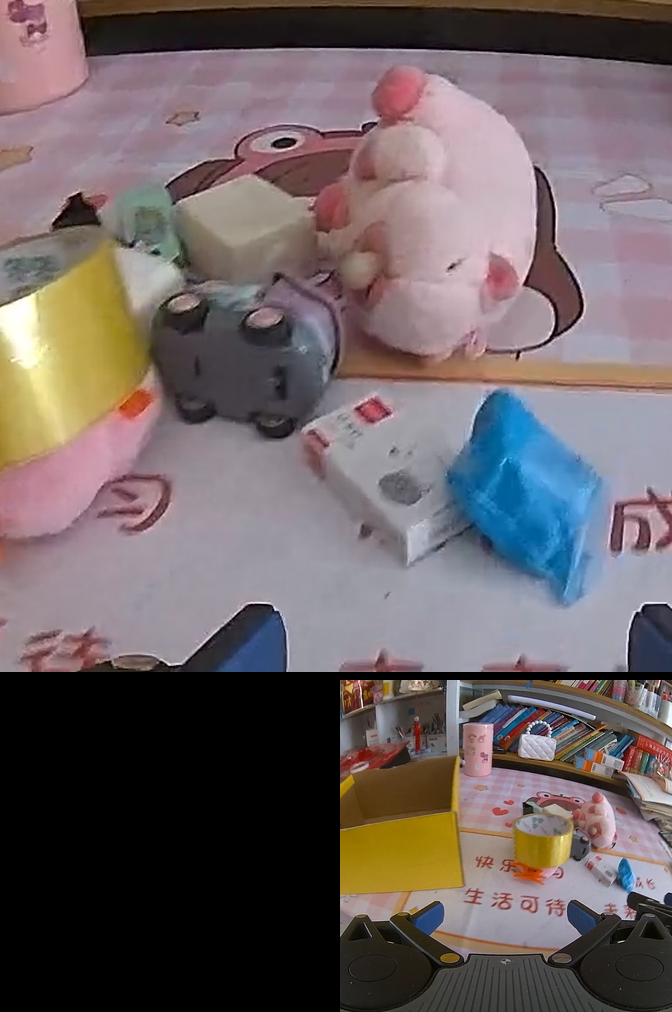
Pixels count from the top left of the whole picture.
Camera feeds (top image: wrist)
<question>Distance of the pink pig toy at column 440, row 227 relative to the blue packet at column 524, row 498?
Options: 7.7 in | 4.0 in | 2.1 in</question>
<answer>4.0 in</answer>
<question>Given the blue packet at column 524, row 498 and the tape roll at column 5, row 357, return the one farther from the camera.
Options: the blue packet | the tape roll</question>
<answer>the blue packet</answer>
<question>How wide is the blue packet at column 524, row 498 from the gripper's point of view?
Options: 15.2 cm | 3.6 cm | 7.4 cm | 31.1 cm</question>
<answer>3.6 cm</answer>
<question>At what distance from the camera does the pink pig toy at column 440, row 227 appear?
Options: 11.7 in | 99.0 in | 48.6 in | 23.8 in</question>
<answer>11.7 in</answer>
